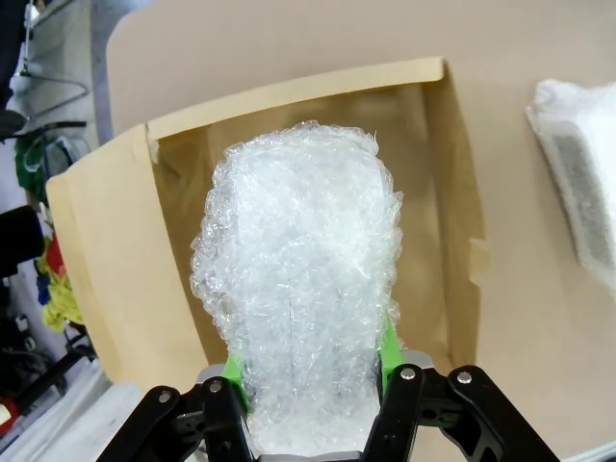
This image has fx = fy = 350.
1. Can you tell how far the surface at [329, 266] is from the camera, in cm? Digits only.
10.1
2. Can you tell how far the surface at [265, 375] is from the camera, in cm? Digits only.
11.0
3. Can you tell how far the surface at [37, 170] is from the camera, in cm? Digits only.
109.7
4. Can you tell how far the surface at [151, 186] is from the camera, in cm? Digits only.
20.6
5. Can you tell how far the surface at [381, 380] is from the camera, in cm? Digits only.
11.1
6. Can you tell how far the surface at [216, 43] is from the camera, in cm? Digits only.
25.9
